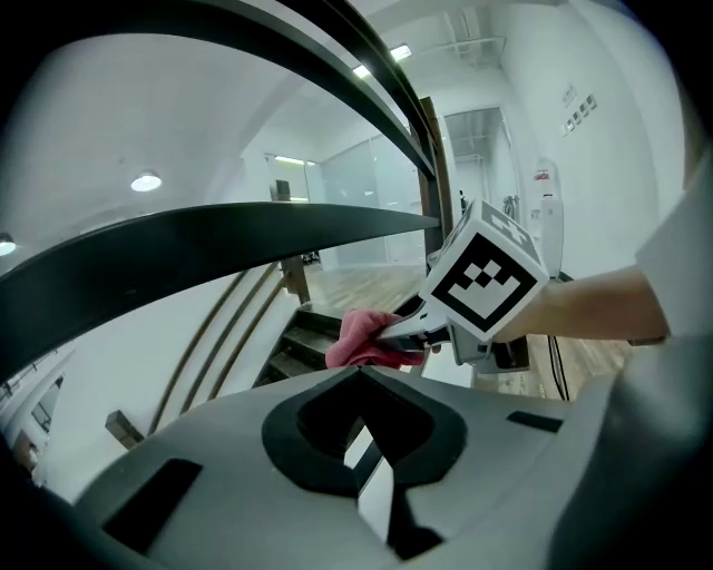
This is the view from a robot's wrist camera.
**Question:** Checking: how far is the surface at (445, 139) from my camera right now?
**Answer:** 213.3cm

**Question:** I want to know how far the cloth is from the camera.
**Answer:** 21.2cm

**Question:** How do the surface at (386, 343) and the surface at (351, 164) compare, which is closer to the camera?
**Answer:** The surface at (386, 343)

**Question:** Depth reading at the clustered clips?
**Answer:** Not in view

